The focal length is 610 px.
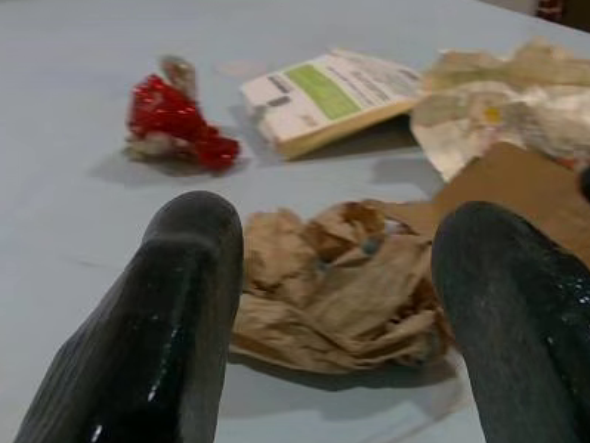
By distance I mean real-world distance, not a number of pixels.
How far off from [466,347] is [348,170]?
0.26 meters

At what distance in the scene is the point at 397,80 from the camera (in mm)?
402

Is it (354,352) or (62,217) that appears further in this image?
(62,217)

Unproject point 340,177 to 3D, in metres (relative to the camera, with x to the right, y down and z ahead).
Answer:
(0.026, -0.025, 0.340)

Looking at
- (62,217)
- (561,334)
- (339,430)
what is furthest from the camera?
(62,217)

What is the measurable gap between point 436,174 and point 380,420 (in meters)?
0.18

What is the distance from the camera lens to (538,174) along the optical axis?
280mm

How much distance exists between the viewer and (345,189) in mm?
329

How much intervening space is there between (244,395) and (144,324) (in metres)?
0.15

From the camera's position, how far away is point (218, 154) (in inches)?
13.08

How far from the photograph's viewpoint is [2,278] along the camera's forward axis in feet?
0.86

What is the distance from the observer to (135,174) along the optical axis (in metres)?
0.34

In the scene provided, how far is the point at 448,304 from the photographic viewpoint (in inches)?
4.01

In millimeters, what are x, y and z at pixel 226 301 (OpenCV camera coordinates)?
(-10, 12, 91)

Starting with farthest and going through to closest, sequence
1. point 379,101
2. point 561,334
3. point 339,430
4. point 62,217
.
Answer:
point 379,101
point 62,217
point 339,430
point 561,334

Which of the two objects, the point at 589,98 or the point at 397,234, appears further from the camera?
the point at 589,98

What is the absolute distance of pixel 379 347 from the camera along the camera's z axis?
197mm

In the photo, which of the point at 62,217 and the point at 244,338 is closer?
the point at 244,338

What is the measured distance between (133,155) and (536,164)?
0.22 m

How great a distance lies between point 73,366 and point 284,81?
354 millimetres

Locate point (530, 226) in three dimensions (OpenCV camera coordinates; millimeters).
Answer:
(34, 1, 86)

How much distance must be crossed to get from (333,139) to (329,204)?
56 mm

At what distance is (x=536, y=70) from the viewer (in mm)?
334
